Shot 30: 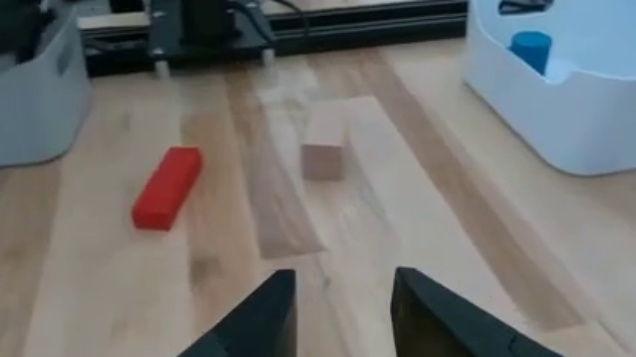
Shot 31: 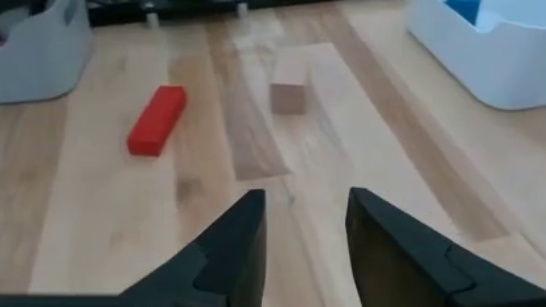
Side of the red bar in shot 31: left.
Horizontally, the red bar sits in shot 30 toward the left.
